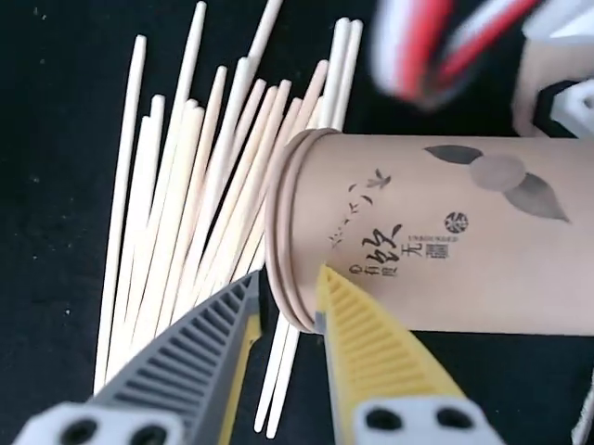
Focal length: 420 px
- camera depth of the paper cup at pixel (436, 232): 12.5 cm
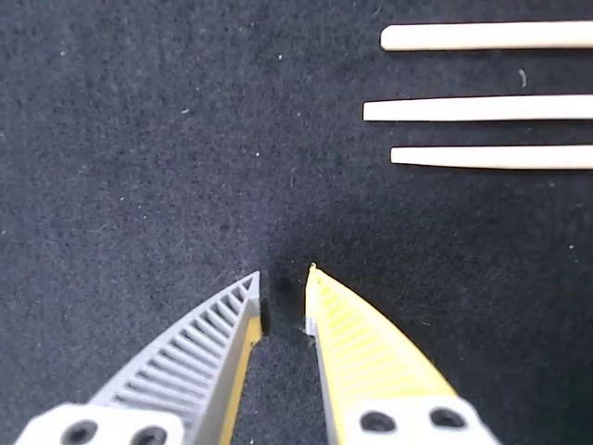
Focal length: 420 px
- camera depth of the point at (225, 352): 9.1 cm
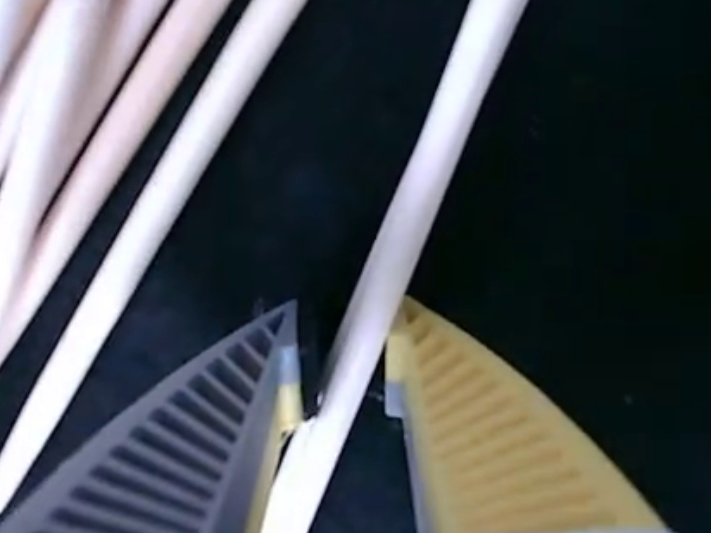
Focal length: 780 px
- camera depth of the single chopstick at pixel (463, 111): 10.6 cm
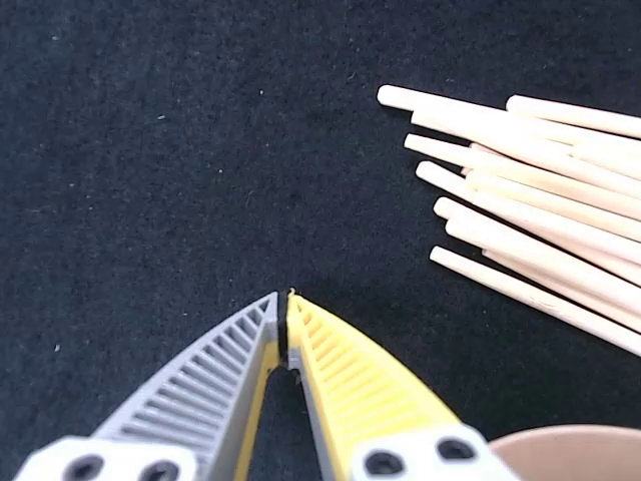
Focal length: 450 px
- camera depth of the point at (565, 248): 13.0 cm
